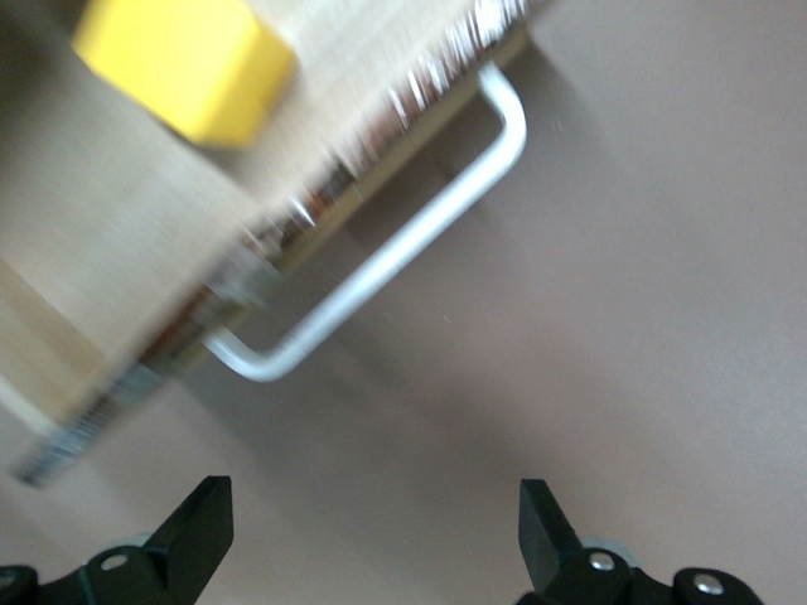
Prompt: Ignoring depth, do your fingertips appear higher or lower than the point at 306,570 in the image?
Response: Higher.

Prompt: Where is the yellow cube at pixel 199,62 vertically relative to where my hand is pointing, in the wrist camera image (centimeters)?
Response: up 14.8

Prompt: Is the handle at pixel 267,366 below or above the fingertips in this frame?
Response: Above.

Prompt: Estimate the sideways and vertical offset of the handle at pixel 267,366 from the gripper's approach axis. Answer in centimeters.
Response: left 5.3, up 3.1

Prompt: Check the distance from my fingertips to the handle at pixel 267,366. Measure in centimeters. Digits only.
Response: 8.5

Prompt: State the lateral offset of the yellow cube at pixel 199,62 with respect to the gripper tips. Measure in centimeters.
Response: left 6.3

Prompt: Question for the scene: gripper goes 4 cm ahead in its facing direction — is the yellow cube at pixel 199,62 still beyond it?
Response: No.

